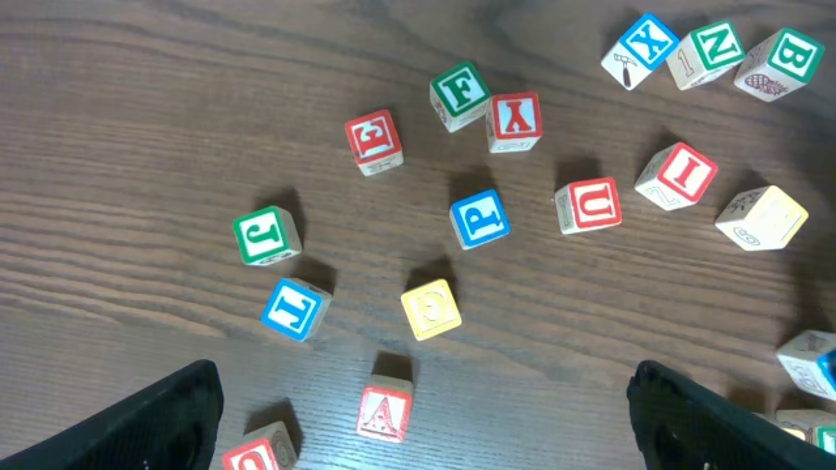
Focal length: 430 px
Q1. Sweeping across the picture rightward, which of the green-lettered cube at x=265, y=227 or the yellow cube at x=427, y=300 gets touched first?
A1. the green-lettered cube

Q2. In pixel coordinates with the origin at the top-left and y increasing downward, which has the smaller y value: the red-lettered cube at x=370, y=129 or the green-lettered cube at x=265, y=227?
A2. the red-lettered cube

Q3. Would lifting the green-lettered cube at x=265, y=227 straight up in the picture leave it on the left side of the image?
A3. yes

